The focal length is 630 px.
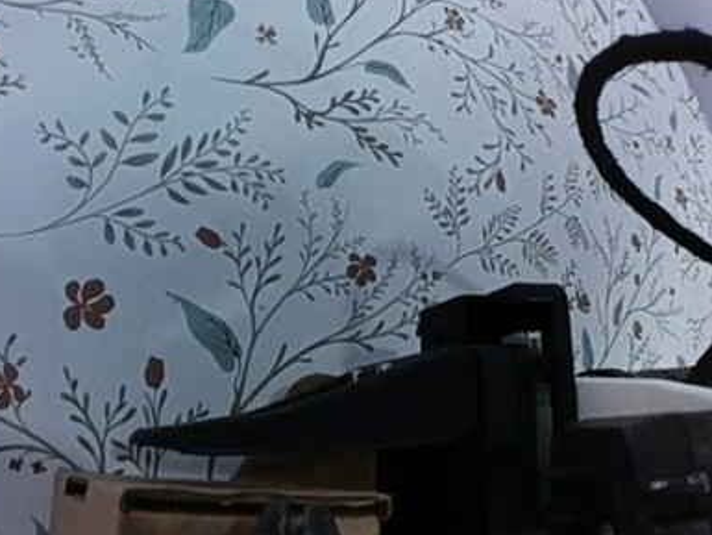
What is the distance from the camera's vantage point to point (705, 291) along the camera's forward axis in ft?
1.38

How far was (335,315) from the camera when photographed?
9.02 inches

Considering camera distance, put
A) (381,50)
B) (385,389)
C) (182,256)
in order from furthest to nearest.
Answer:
(381,50) → (182,256) → (385,389)

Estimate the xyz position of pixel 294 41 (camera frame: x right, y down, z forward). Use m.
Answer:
(-0.025, -0.094, 0.251)

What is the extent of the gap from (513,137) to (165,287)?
0.20m

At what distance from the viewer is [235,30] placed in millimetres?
234

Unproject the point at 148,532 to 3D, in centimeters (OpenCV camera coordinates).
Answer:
(-3.1, 4.2, 8.9)

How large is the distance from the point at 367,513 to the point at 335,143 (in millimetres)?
167

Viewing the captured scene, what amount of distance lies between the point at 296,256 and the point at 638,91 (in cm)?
34.1

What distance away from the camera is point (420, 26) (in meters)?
0.30

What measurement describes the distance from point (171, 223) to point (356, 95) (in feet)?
0.35

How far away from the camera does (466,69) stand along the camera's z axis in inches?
12.35

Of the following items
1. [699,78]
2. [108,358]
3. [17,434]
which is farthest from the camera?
[699,78]

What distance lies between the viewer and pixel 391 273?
0.25 metres

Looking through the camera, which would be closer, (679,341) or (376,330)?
(376,330)

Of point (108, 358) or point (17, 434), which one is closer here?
point (17, 434)

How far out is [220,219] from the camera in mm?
211

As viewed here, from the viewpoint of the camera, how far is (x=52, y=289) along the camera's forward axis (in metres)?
0.17

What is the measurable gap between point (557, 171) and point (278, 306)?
7.69 inches

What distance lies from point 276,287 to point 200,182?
4.5 cm

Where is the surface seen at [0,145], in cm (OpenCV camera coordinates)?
(-11.0, -3.7, 17.2)

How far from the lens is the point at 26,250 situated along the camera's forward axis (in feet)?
0.56

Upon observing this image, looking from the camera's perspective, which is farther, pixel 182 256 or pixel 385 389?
pixel 182 256
